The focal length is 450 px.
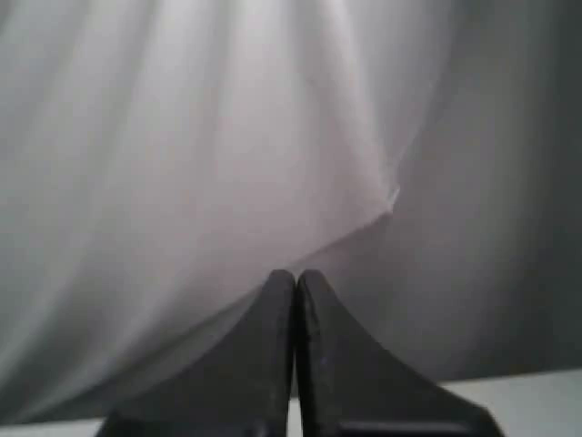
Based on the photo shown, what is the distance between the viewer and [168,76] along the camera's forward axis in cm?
74.9

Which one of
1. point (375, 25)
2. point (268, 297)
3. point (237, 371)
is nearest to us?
point (237, 371)

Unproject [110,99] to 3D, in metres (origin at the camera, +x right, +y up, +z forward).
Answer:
(-0.306, 0.171, 0.767)

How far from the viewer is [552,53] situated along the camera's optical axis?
0.70 meters

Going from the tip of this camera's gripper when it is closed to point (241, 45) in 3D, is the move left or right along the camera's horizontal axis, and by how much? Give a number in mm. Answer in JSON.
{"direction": "left", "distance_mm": 81}

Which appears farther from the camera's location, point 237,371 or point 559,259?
point 559,259

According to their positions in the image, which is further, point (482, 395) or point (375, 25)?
point (375, 25)

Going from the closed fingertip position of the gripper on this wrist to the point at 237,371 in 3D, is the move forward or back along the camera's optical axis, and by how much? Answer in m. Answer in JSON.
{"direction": "back", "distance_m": 0.053}

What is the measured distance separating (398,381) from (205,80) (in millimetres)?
742

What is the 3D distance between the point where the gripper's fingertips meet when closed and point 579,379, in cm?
60.7

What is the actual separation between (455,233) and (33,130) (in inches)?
29.48

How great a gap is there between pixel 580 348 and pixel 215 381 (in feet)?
3.00

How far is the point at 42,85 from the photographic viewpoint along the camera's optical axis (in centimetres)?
76.6

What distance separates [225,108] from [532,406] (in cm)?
60.8

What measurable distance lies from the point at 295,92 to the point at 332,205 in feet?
0.67

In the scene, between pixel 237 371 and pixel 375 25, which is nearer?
pixel 237 371

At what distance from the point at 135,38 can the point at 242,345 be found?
2.518 ft

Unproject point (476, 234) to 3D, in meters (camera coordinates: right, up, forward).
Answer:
(0.318, -0.058, 0.770)

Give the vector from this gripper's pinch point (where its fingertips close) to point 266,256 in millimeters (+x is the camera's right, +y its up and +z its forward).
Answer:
(-44, -67, 692)

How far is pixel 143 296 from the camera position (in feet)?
2.78

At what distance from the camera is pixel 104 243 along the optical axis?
32.49 inches

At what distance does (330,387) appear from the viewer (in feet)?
0.21

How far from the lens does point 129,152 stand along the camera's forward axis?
0.78 meters

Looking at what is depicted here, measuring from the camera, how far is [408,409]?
5.5 cm

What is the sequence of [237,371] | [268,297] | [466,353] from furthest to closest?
[466,353] > [268,297] > [237,371]

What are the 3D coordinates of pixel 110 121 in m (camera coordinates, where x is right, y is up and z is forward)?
(-0.309, 0.136, 0.774)

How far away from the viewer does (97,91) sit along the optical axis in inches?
30.09
